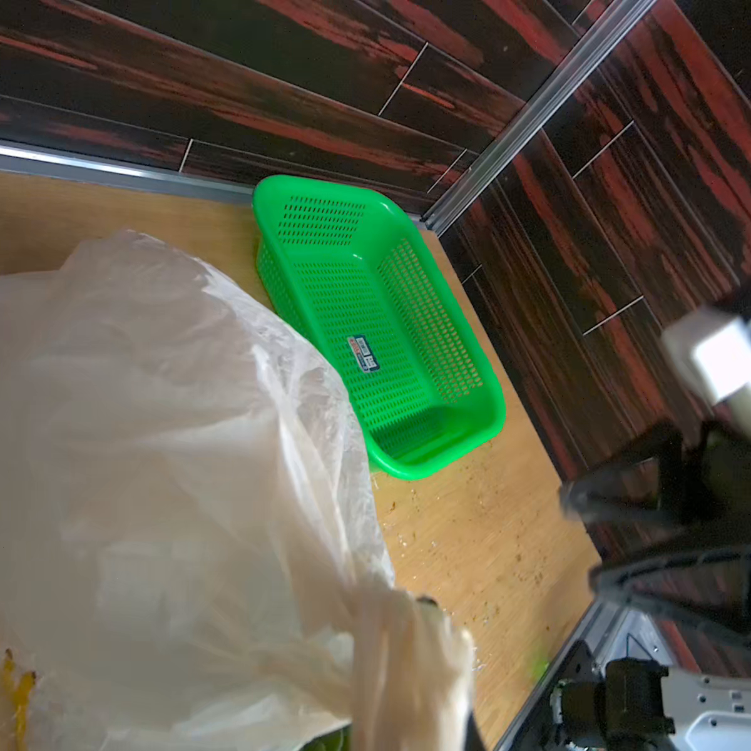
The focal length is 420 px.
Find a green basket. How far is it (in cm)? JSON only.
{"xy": [348, 270], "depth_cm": 65.7}
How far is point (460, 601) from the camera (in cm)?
52.1
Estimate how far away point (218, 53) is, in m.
0.43
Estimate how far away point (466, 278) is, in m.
0.88
